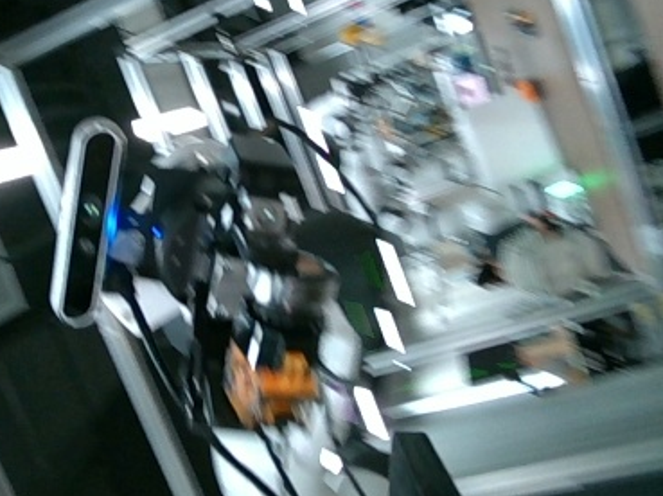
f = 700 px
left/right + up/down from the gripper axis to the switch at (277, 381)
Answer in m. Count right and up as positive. +0.035, -0.065
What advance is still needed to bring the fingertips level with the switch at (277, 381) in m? 0.200
